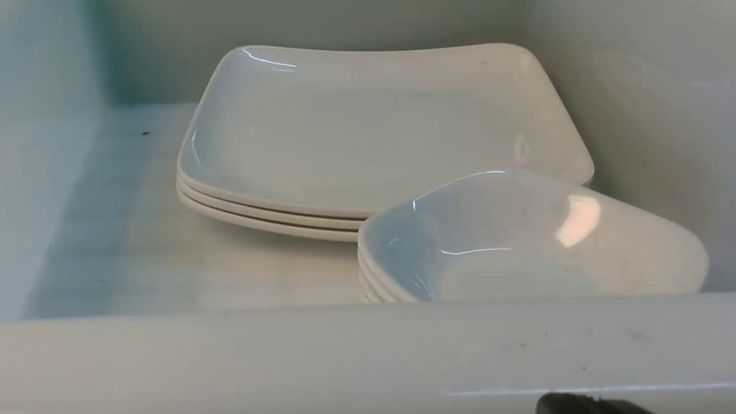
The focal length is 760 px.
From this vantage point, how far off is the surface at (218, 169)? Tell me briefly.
437 mm from the camera.
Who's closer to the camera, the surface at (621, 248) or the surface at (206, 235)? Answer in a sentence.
I'd say the surface at (621, 248).
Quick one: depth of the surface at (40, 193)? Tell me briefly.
Looks like 417 mm.
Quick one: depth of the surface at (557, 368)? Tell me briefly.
Looks like 147 mm.
